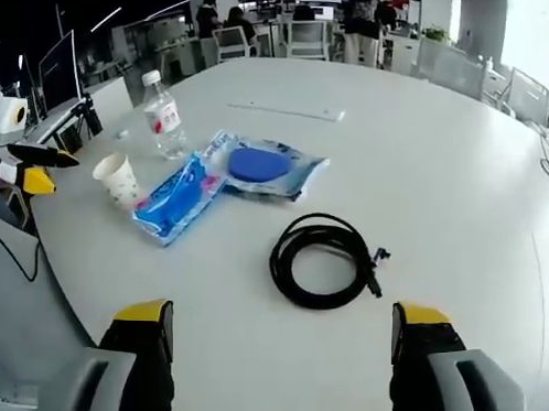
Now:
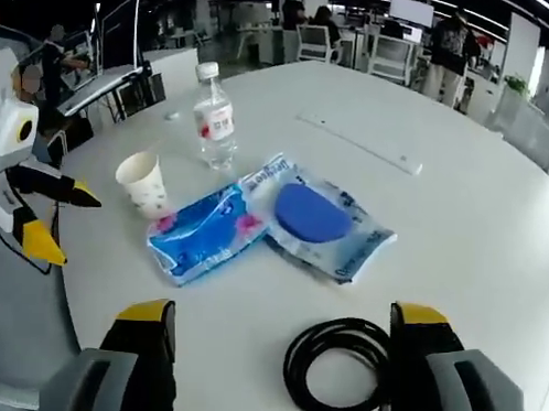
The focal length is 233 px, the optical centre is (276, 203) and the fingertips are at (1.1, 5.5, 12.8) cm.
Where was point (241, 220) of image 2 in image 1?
[203, 182]
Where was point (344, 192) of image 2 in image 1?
[280, 143]
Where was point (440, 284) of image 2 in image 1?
[379, 187]
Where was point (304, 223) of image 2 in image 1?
[254, 170]
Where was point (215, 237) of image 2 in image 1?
[186, 199]
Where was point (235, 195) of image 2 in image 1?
[194, 162]
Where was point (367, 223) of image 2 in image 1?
[304, 158]
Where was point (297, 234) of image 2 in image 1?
[250, 179]
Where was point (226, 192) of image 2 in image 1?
[186, 164]
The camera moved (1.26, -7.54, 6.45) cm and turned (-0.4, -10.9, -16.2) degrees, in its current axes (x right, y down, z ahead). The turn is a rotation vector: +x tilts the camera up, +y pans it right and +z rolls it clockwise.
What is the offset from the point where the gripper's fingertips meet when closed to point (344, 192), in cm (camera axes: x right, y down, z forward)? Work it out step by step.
In image 1: (280, 143)
Lens distortion: small
Corrected for the turn = (280, 143) rotated by (0.4, 10.9, 16.2) degrees = (342, 150)
Disparity in y = 150 - 192 = -42 px
Pixels from centre = 150 - 203 = -53 px
Depth = (focal length * move down - pixels from centre * move ahead) / disparity = (233 * (-7.54) - (-53) * 6.45) / (-42) = (-1756.82 - (-341.85)) / (-42) = -1414.97 / (-42) = 33.7 cm
Right of the camera: about 10.1 cm
Down from the camera: about -1.6 cm
From the fingertips = (right, down, depth) - fingertips = (10.1, -1.6, 33.7) - (1.1, 5.5, 12.8) = (9.0, -7.1, 20.9) cm
If I closed now, would that point be between the fingertips? no
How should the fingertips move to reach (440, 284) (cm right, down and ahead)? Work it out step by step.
In image 1: (379, 187)
Lens distortion: too large to triangulate
Estimated depth: about 22.4 cm
Right of the camera: about 20.3 cm
Down from the camera: about 10.2 cm
From the fingertips = (right, down, depth) - fingertips = (20.3, 10.2, 22.4) - (1.1, 5.5, 12.8) = (19.2, 4.7, 9.6) cm
If I closed now, would that point be between the fingertips? no
